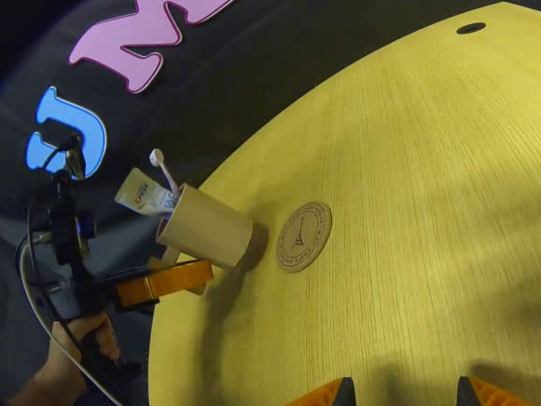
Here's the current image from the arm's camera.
| estimated depth of pixel (410, 343) | 165 millimetres |
| pixel (430, 339) camera depth | 155 millimetres |
| pixel (510, 146) camera distance | 182 millimetres |
| measured depth of pixel (457, 304) | 153 millimetres |
| estimated depth of pixel (373, 185) | 292 millimetres |
| pixel (495, 76) camera distance | 241 millimetres |
| pixel (147, 292) distance from lens | 297 millimetres |
